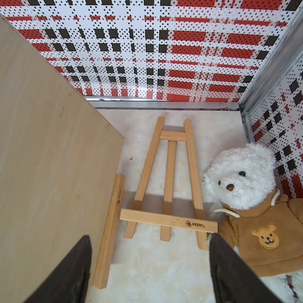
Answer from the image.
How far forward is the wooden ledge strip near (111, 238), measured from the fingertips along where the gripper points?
~17.0 centimetres

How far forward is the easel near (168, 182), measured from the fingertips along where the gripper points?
~27.6 centimetres

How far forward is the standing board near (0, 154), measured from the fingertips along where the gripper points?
~10.4 centimetres

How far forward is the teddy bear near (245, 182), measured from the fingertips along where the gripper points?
~20.7 centimetres

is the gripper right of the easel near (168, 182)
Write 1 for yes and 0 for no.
0

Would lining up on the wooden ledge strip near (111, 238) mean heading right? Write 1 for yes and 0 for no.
0

